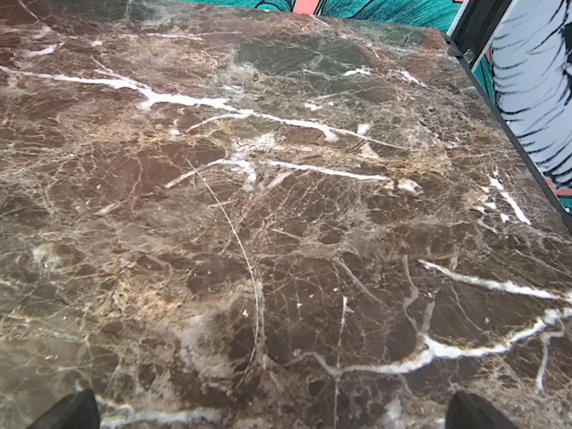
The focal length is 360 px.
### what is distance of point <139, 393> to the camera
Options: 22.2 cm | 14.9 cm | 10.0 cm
14.9 cm

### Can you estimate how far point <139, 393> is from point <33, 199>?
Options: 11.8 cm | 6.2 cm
11.8 cm

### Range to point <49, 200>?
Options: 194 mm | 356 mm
194 mm

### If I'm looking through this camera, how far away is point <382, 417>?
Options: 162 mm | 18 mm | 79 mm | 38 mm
162 mm

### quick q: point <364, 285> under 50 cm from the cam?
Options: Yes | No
Yes

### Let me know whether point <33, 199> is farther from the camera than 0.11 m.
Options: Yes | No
Yes

